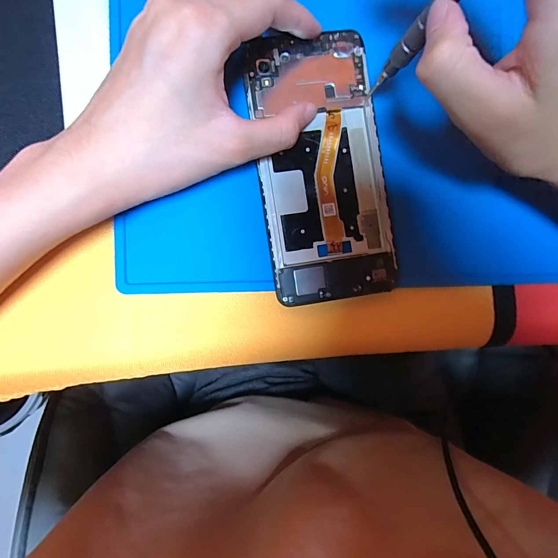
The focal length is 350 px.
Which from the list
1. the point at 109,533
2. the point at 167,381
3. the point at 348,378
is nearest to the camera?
the point at 109,533

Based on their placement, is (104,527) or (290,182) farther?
(104,527)

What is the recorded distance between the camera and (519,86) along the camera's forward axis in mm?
130

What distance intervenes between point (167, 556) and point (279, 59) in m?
0.333

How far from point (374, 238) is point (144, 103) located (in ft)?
0.446

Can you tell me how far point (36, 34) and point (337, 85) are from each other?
16.6 centimetres

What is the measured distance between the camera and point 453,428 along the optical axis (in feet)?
1.550

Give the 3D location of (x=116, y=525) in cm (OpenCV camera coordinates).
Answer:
(-11.6, 17.5, 25.0)

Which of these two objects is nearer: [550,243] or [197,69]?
[197,69]

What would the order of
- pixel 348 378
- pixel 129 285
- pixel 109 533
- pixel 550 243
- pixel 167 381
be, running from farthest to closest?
pixel 167 381 > pixel 348 378 > pixel 109 533 > pixel 550 243 > pixel 129 285

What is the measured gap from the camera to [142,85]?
14.9 centimetres

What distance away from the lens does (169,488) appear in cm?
30.4

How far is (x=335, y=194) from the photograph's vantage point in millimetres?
202

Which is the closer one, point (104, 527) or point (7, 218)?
point (7, 218)

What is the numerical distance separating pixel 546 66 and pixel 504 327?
15.0 cm

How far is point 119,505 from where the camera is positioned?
0.264 m

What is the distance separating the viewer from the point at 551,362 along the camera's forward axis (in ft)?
1.577

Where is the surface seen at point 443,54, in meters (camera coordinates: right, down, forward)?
(0.060, -0.081, 0.127)

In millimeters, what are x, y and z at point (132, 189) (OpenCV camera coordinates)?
(-67, -41, 161)

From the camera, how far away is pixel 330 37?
201 millimetres

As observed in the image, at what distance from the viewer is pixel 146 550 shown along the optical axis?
0.246 metres

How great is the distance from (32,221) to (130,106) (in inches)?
2.55

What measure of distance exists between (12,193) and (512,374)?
585 millimetres
